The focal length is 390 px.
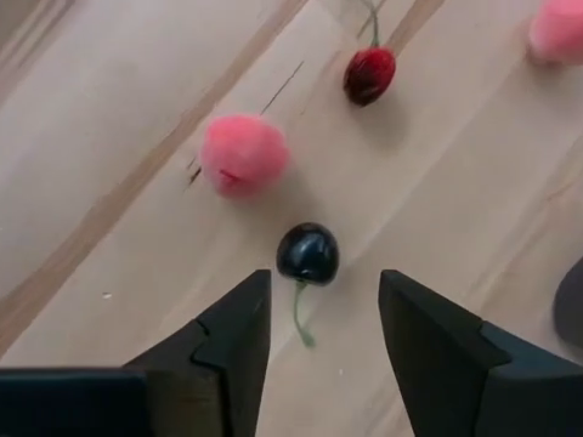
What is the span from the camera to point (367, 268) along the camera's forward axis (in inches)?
6.87

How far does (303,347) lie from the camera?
0.566ft

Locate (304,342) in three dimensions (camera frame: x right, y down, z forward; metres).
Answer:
(0.006, 0.055, 0.172)

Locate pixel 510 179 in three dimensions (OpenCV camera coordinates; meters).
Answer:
(0.102, -0.018, 0.181)

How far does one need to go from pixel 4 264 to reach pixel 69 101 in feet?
0.228

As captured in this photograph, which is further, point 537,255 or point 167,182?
point 537,255

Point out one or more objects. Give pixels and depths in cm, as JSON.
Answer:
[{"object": "pink berry", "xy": [243, 153], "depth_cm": 13.6}, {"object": "dark red cherry", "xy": [368, 74], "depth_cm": 15.2}]

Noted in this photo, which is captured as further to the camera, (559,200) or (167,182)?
(559,200)

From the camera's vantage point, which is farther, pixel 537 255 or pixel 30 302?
pixel 537 255

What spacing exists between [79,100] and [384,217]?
13.5 centimetres

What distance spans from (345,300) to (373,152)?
0.066 meters

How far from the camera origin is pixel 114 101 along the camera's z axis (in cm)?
15.8

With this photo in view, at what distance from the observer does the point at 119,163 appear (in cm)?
15.9

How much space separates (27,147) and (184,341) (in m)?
0.133

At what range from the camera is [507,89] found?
0.178 meters

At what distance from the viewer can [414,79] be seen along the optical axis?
17.3 cm

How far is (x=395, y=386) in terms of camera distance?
0.587 feet

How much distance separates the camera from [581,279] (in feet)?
0.606
